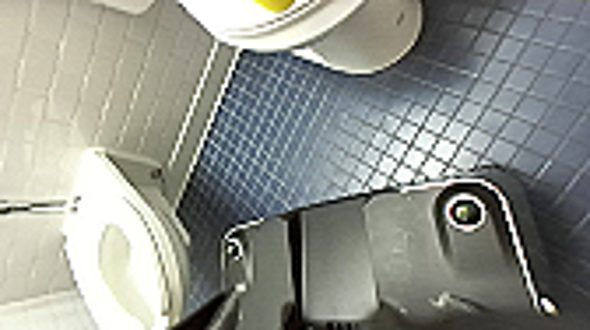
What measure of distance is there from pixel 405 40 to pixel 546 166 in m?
0.433

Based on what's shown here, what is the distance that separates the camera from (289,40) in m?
0.571

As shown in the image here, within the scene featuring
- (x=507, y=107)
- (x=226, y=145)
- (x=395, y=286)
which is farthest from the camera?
(x=226, y=145)

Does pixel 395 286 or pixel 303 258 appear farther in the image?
pixel 303 258

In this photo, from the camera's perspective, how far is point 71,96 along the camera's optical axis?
941 millimetres

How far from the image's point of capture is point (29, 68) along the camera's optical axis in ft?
2.729

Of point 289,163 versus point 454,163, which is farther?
point 289,163

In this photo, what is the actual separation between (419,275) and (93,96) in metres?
1.052

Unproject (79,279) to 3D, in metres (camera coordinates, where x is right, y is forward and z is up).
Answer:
(-0.655, 0.961, -0.352)

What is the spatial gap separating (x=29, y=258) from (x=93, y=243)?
14.77 inches

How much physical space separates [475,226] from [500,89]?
0.402 metres

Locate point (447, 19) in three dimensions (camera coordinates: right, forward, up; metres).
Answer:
(0.409, 0.773, 0.377)

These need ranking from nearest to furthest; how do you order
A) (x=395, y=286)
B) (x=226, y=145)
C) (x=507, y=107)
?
(x=395, y=286) → (x=507, y=107) → (x=226, y=145)

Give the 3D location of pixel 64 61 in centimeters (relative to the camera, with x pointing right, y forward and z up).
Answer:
(-64.0, 88.0, 30.7)

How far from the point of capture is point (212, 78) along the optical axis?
4.111ft

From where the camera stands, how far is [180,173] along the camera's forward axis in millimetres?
1390

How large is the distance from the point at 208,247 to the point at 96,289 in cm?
44.1

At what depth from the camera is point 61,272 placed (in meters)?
1.251

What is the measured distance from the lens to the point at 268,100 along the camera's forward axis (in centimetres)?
113.8

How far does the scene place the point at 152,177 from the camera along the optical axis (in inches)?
49.51

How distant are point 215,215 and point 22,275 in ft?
2.435

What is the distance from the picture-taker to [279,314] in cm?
65.4
